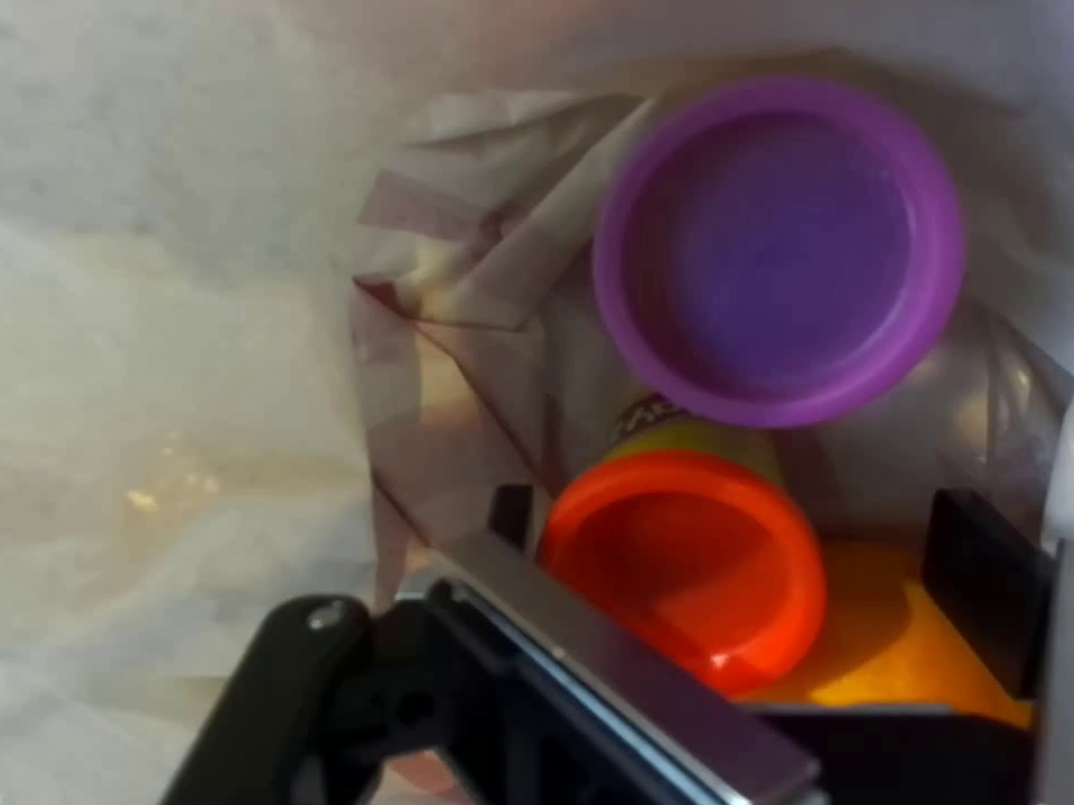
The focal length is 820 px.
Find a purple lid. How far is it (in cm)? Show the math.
Position in the image: (778, 264)
Edge pixels: (595, 253), (962, 253)
Apparent span = 962 − 595 = 367 px
True span ≈ 4.8 cm
Distance = focal length × true span / apparent span = 820 × 4.8 / 367 = 10.7 cm
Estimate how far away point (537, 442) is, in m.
0.176
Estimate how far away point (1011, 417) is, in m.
0.149
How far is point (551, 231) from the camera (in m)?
0.156
